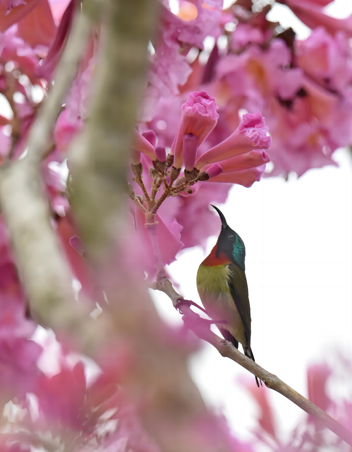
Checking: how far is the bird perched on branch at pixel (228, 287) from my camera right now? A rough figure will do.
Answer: 35 centimetres.
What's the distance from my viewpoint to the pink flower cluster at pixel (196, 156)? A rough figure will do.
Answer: 33 centimetres.
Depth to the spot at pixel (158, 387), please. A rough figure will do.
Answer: 35 centimetres.
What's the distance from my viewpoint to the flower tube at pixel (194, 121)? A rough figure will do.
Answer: 31 centimetres.
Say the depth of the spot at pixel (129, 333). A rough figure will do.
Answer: 35 centimetres.
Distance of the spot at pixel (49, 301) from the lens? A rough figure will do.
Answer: 39 centimetres.
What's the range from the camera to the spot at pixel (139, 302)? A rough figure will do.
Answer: 35 centimetres.
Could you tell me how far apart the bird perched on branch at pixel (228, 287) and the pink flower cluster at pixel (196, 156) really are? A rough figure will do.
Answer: 8 centimetres.
